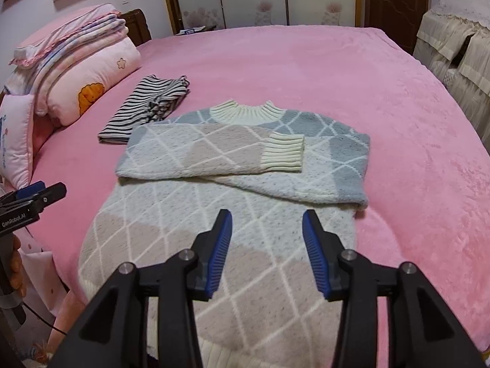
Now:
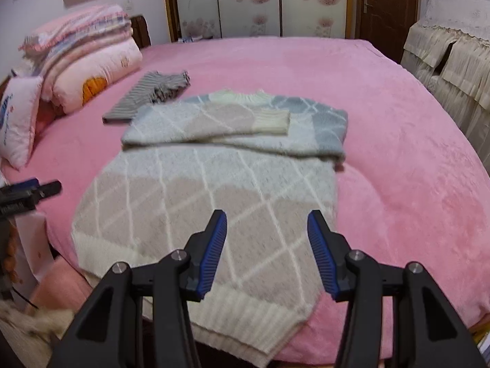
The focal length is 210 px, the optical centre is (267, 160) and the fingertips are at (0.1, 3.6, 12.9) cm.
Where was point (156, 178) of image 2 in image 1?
[156, 226]
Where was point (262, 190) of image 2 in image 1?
[273, 251]
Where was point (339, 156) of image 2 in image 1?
[360, 204]
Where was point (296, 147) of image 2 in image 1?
[311, 193]
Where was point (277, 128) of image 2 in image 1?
[290, 164]
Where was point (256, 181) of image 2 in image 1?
[266, 238]
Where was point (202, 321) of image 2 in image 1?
out of view
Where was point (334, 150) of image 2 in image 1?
[355, 198]
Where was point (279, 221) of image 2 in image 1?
[292, 289]
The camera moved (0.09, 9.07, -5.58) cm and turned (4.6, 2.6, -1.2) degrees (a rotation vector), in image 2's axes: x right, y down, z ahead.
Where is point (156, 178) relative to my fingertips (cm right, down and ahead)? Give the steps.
Same point in image 1: (156, 226)
Lens distortion: too large to triangulate
Depth by eye ≈ 31.9 cm
Right of the camera ≈ -18.6 cm
Down from the camera ≈ 3.0 cm
From the fingertips = (right, down, depth) - fingertips = (-18.6, 3.0, 31.9) - (0.1, 3.6, 12.9) = (-18.7, -0.6, 19.0) cm
Between the fingers? no
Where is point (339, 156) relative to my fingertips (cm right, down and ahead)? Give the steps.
Same point in image 1: (360, 204)
Lens distortion: small
With the camera's turn undone = (360, 204) rotated by (-4.6, -2.6, 1.2) degrees = (349, 223)
Parallax in y = 223 - 156 = 67 px
Pixels from centre = 223 - 160 = 63 px
Depth = (focal length · move down - pixels from centre · move ahead) / parallax = (210 · 9.07 - 63 · (-5.58)) / 67 = (1904.7 - (-351.54)) / 67 = 2256.24 / 67 = 33.7 cm
Right of the camera ≈ 11.9 cm
Down from the camera ≈ -0.7 cm
From the fingertips = (right, down, depth) - fingertips = (11.9, -0.7, 33.7) - (0.1, 3.6, 12.9) = (11.8, -4.3, 20.8) cm
Between the fingers? no
